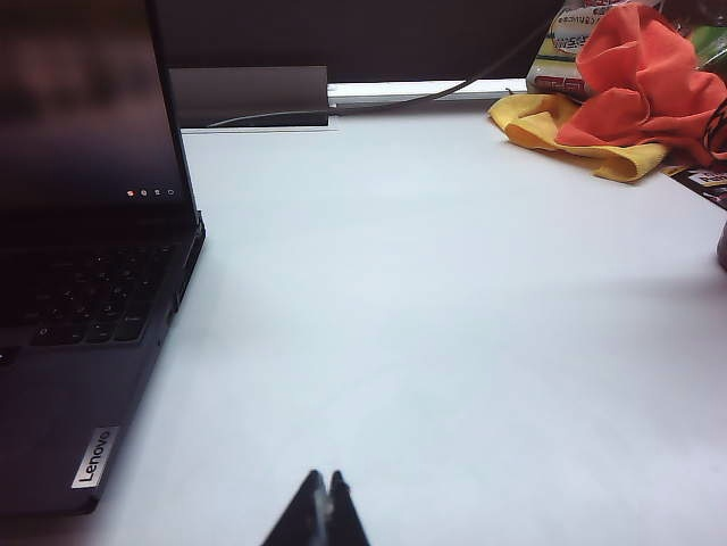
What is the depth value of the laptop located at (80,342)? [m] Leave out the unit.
0.29
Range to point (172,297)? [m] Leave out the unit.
0.33
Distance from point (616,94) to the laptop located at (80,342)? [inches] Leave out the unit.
21
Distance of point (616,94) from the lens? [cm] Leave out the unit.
54
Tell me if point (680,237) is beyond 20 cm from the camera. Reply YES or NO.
YES
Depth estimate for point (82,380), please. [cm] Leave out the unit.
27
